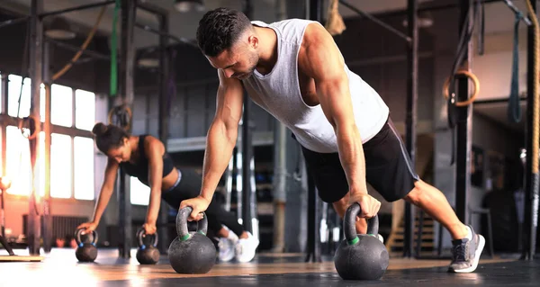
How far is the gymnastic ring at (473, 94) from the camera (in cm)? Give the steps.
Edges: (442, 88), (480, 88)
True size: about 22.9 cm
Size in pixels = 480 - 442 = 38 px
Focal length: about 690 px
Distance = focal length * true size / size in pixels = 690 * 22.9 / 38 = 415.8 cm
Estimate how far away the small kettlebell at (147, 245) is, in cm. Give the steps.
Edges: (142, 227), (140, 264)
True size: about 19.8 cm
Size in pixels = sqrt((142 - 140)^2 + (264 - 227)^2) = 37 px
Distance = focal length * true size / size in pixels = 690 * 19.8 / 37 = 369.2 cm
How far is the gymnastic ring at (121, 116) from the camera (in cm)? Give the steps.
Edges: (123, 104), (124, 129)
True size: about 17.3 cm
Size in pixels = sqrt((124 - 123)^2 + (129 - 104)^2) = 25 px
Distance = focal length * true size / size in pixels = 690 * 17.3 / 25 = 477.5 cm
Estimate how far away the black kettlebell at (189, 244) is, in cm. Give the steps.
Edges: (189, 206), (189, 273)
True size: about 22.0 cm
Size in pixels = 273 - 206 = 67 px
Distance = focal length * true size / size in pixels = 690 * 22.0 / 67 = 226.6 cm
